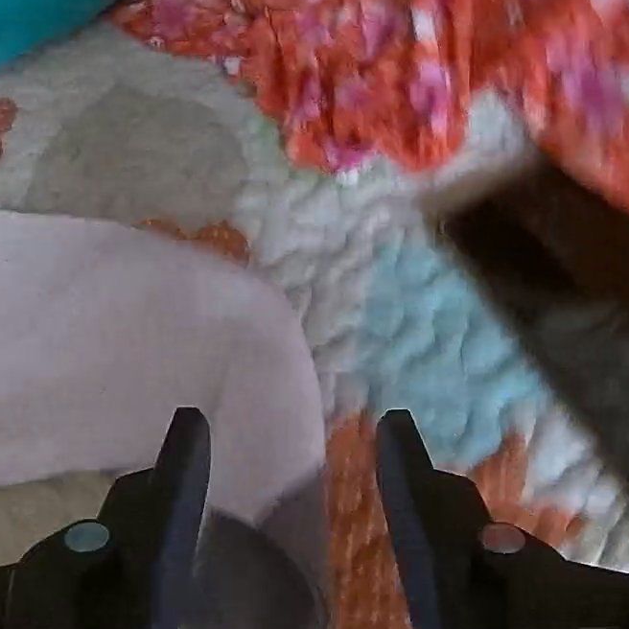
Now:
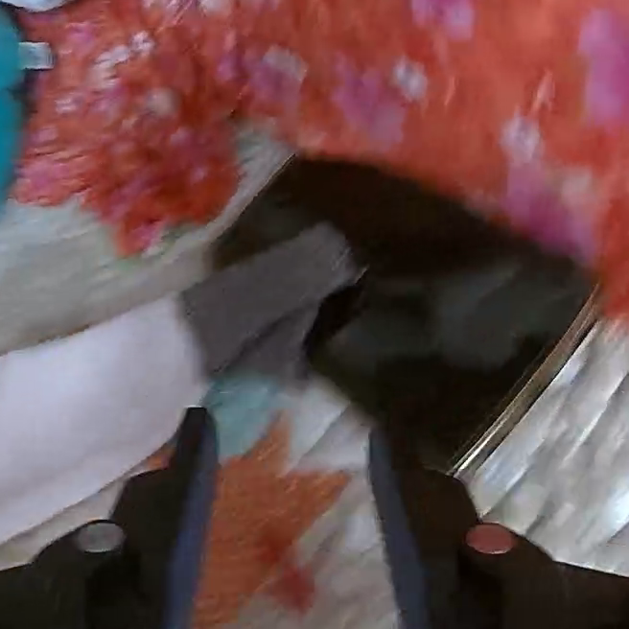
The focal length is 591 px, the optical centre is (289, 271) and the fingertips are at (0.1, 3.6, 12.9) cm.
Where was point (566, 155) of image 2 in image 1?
out of view
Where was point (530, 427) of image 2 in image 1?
out of view
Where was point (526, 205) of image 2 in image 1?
out of view
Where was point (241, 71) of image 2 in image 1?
[570, 63]
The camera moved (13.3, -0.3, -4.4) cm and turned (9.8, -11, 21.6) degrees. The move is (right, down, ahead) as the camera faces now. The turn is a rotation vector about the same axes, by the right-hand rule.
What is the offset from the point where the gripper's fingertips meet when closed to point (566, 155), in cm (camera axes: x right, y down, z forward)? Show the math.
Same point in image 1: out of view, so can't triangulate
Depth by eye ~ 13.5 cm
Right of the camera ~ 7.0 cm
Down from the camera ~ -2.9 cm
Offset = (right, down, depth) - fingertips = (7.0, -2.9, 13.5) - (0.1, 3.6, 12.9) = (6.9, -6.5, 0.6) cm
If I closed now, would that point be between the fingertips? no
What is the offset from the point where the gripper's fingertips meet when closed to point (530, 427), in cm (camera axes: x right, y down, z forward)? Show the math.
Same point in image 1: out of view, so can't triangulate
Depth by eye ~ 14.6 cm
Right of the camera ~ 6.5 cm
Down from the camera ~ 4.2 cm
Offset = (right, down, depth) - fingertips = (6.5, 4.2, 14.6) - (0.1, 3.6, 12.9) = (6.4, 0.6, 1.7) cm
If I closed now, would that point be between the fingertips? no
